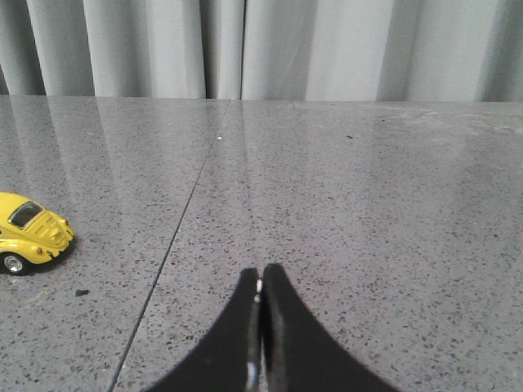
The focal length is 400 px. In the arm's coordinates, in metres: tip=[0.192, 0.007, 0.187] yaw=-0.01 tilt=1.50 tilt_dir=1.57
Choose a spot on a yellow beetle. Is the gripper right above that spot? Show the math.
Yellow beetle: at (31, 231)
Where the gripper would land: below the image
Gap right in the image ≈ -0.149 m
Gap up in the image ≈ 0.126 m
Image right, in the arm's axes = (cos(yaw), sin(yaw)) = (cos(-0.01), sin(-0.01)) = (1.000, -0.010)
Image up, in the arm's axes = (-sin(yaw), cos(yaw)) = (0.010, 1.000)
Move = gap right × image right + gap up × image up = -0.149 × (1.000, -0.010) + 0.126 × (0.010, 1.000) = (-0.148, 0.127) m
Target = tip + move = (0.192, 0.007) + (-0.148, 0.127) = (0.044, 0.134) m
Distance to move = √((-0.148)² + 0.127²) = 0.195 m
Lined up (within 0.02 m)? 0.195 ≥ 0.02, so no
